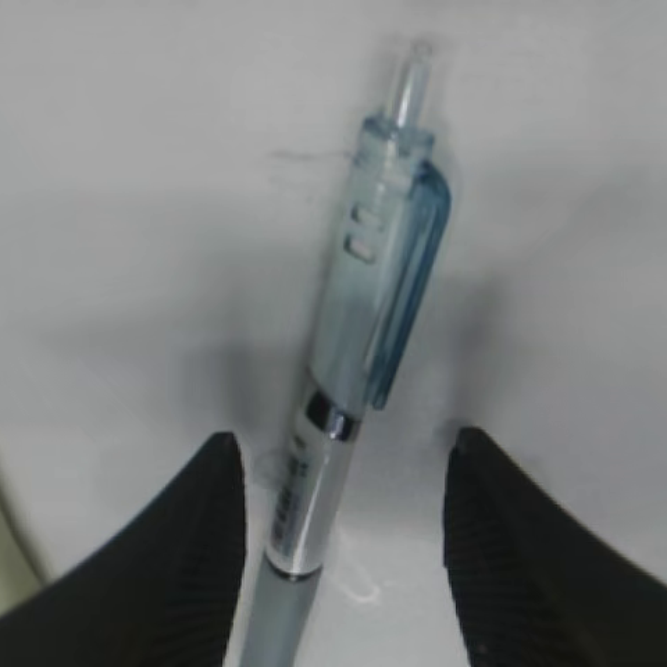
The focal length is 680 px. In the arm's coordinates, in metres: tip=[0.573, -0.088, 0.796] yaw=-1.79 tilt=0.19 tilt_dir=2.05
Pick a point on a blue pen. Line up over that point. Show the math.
Blue pen: pixel (357, 335)
Where the gripper would land: (339, 450)
Offset right in the image ≈ 0.003 m
Offset up in the image ≈ 0.024 m
Image right, in the arm's axes = (cos(yaw), sin(yaw)) = (cos(-1.79), sin(-1.79)) = (-0.217, -0.976)
Image up, in the arm's axes = (-sin(yaw), cos(yaw)) = (0.976, -0.217)
Move = offset right × image right + offset up × image up = 0.003 × (-0.217, -0.976) + 0.024 × (0.976, -0.217) = (0.023, -0.008) m
Target = tip + move = (0.573, -0.088) + (0.023, -0.008) = (0.596, -0.096) m
Length of the move = √(0.023² + (-0.008)²) = 0.024 m
Lined up before the move (within 0.02 m)? 0.024 ≥ 0.02, so no
